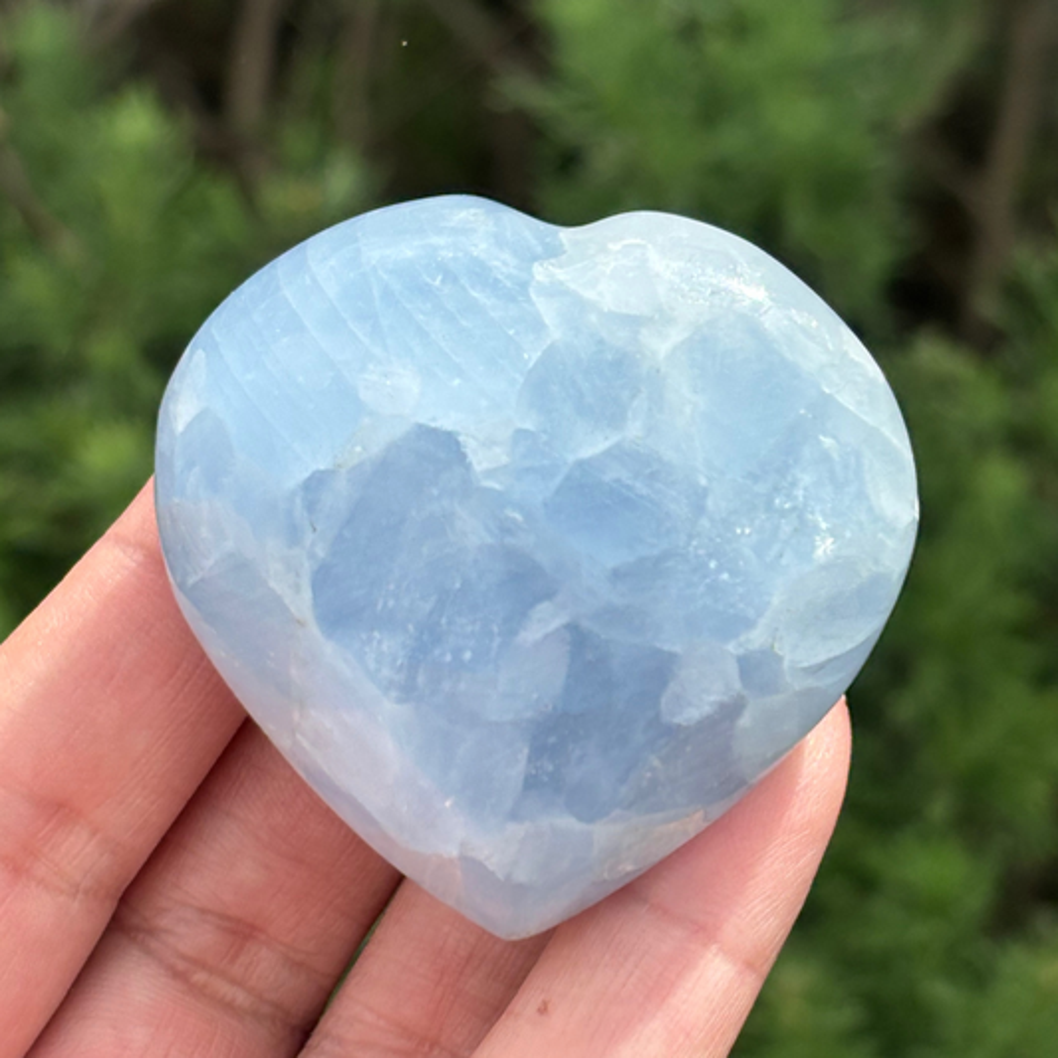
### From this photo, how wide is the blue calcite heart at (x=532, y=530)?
Maybe 6.0 cm.

